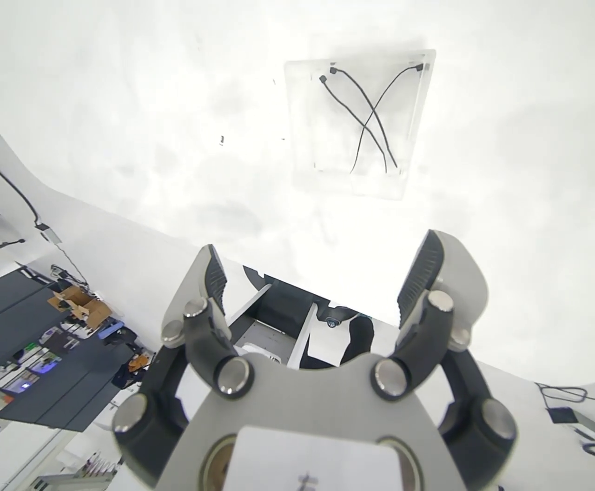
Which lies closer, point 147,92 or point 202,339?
point 202,339

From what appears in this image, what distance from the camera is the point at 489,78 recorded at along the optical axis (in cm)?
13.6

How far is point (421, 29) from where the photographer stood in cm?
13.4

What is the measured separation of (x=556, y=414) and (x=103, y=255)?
4.113 m

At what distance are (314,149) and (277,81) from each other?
2.47 inches

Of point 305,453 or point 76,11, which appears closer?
point 305,453

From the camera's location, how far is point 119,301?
3.025 metres

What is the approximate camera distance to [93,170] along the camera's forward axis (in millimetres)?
341

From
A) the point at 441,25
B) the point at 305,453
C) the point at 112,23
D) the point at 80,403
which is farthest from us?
the point at 80,403

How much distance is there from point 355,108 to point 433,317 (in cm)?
16.5

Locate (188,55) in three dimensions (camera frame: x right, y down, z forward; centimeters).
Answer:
(-11.7, -16.0, 19.1)

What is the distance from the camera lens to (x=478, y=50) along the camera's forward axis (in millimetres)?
131

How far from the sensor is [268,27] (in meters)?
0.159

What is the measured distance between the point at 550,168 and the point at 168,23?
1.082 feet

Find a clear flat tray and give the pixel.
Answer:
[307,139]

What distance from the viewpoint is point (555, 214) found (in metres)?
0.169

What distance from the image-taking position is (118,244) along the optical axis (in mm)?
2023

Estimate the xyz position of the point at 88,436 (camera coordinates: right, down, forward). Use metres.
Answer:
(-2.961, 2.707, 2.664)
